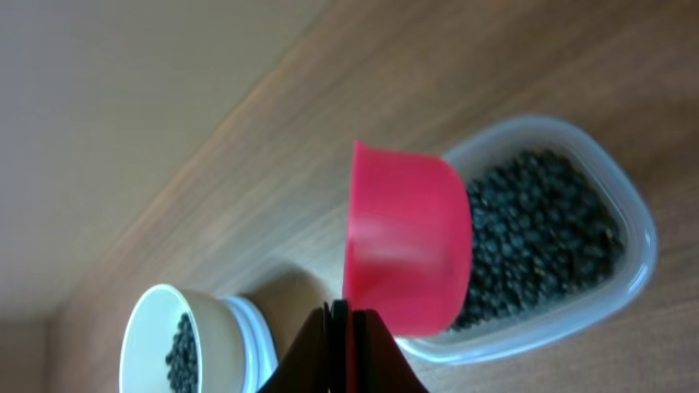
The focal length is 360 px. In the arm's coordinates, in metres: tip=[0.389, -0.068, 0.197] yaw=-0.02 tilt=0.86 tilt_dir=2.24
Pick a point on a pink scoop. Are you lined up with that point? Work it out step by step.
Pink scoop: at (409, 217)
Going straight down, the gripper lands at: (420, 309)
Error right in the picture ≈ -0.002 m
Error up in the picture ≈ 0.035 m
Picture right, in the arm's axes = (cos(yaw), sin(yaw)) = (cos(-0.02), sin(-0.02)) = (1.000, -0.020)
Picture up, in the arm's axes = (-sin(yaw), cos(yaw)) = (0.020, 1.000)
Move = error right × picture right + error up × picture up = -0.002 × (1.000, -0.020) + 0.035 × (0.020, 1.000) = (-0.001, 0.035) m
New position = tip + move = (0.389, -0.068) + (-0.001, 0.035) = (0.388, -0.033) m
Length of the move = √((-0.001)² + 0.035²) = 0.035 m
Lined up (within 0.02 m)? 0.035 ≥ 0.02, so no
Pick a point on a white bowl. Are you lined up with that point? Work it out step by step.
White bowl: at (164, 304)
Going straight down, the gripper lands at: (420, 309)
Error right in the picture ≈ -0.360 m
Error up in the picture ≈ -0.028 m
Picture right, in the arm's axes = (cos(yaw), sin(yaw)) = (cos(-0.02), sin(-0.02)) = (1.000, -0.020)
Picture up, in the arm's axes = (-sin(yaw), cos(yaw)) = (0.020, 1.000)
Move = error right × picture right + error up × picture up = -0.360 × (1.000, -0.020) + (-0.028) × (0.020, 1.000) = (-0.361, -0.021) m
New position = tip + move = (0.389, -0.068) + (-0.361, -0.021) = (0.028, -0.089) m
Length of the move = √((-0.361)² + (-0.021)²) = 0.362 m
Lined up (within 0.02 m)? 0.362 ≥ 0.02, so no
